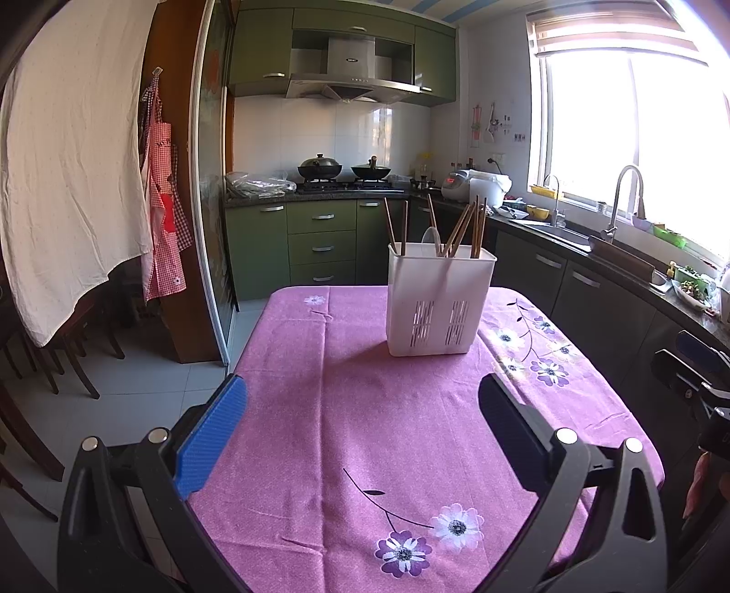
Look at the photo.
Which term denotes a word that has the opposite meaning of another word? Such a word is called an antonym.
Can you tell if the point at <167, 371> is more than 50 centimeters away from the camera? Yes
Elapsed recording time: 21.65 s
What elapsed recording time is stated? The stated elapsed recording time is 21.65 s.
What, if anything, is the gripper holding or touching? The gripper does not appear to be holding anything.
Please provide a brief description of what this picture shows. A robotic gripper is positioned before a table with a floral cloth and a white container of wooden sticks, in a kitchen with green cabinets, a stove and a bright window.
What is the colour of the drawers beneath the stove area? Dark olive green
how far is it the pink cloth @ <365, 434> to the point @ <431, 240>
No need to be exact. 28 centimeters
